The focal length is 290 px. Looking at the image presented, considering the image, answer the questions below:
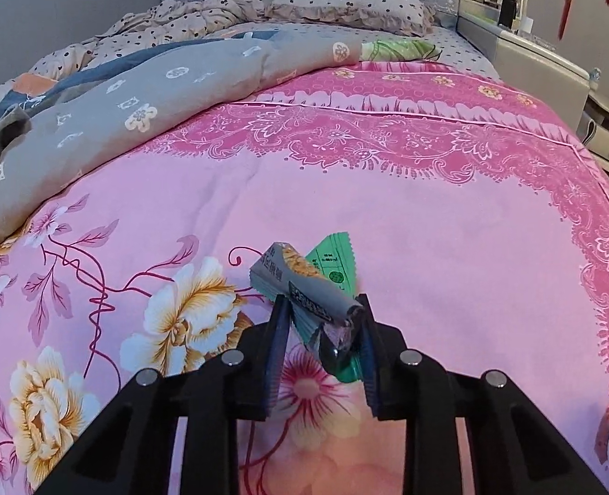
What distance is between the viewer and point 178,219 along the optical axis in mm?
219

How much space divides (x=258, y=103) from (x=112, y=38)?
4.214 ft

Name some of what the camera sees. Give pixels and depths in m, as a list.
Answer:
- grey quilt (134,104): 0.322 m
- white bedside cabinet (537,62): 0.584 m
- pink floral bedspread (415,216): 0.212 m

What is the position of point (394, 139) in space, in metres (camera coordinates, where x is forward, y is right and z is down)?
(0.282, 0.096, -0.115)

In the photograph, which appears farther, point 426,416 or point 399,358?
point 399,358

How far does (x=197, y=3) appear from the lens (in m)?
0.982

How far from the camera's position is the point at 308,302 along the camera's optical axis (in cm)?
10.9

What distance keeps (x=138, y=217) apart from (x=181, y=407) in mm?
202

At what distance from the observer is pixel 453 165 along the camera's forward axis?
249 millimetres

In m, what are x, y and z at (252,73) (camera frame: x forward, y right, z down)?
(0.359, -0.080, -0.250)

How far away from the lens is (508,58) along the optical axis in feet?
2.061

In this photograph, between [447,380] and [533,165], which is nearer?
[447,380]

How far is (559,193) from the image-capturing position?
21.0cm

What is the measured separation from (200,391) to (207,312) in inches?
4.08

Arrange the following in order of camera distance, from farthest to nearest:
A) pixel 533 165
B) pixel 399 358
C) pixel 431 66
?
pixel 431 66, pixel 533 165, pixel 399 358

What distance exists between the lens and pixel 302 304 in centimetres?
11.1

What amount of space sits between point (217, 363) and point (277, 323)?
3.0 cm

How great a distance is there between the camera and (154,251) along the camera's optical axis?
20.1 centimetres
